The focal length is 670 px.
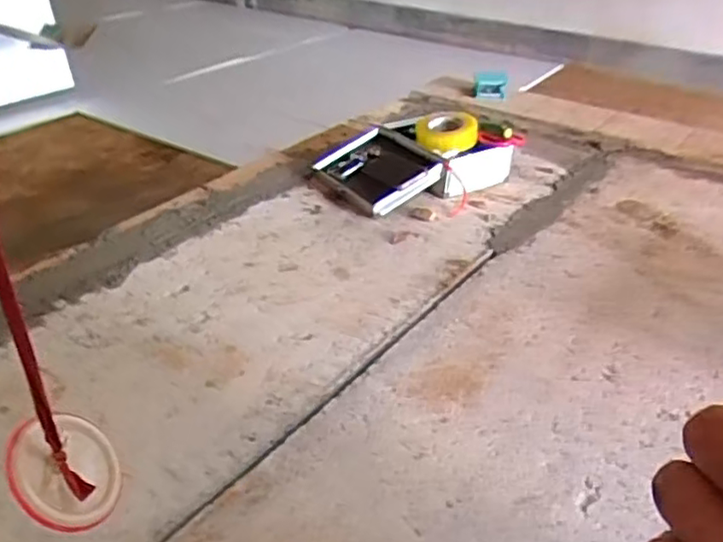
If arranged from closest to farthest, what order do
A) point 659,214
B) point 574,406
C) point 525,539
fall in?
1. point 525,539
2. point 574,406
3. point 659,214

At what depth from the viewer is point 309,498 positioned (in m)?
0.752

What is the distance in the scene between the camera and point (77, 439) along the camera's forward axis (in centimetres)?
31.5

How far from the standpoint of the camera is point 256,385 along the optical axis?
36.55 inches

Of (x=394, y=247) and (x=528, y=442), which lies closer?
(x=528, y=442)

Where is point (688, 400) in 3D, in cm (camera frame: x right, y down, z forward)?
(44.5, 17.7, 91.1)

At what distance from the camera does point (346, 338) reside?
101.4cm

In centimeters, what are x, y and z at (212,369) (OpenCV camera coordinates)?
(-21.2, 14.0, 95.3)

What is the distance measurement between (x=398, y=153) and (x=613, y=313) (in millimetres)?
595

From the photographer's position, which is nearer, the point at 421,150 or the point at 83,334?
the point at 83,334

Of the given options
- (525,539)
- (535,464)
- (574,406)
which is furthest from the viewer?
(574,406)

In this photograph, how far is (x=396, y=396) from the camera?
2.962ft

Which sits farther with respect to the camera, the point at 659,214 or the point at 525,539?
the point at 659,214

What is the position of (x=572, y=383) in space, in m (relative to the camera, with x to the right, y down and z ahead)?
(0.296, 0.158, 0.938)

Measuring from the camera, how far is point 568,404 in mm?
901

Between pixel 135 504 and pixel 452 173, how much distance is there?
92.0 centimetres

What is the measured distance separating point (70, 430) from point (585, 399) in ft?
2.448

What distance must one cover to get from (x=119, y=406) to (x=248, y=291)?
1.008 ft

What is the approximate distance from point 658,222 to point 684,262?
0.159 meters

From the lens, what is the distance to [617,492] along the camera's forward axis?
771 millimetres

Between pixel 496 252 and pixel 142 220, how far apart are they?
2.271 feet

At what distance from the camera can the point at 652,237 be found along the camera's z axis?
1326 millimetres

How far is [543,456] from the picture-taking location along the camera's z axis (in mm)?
815
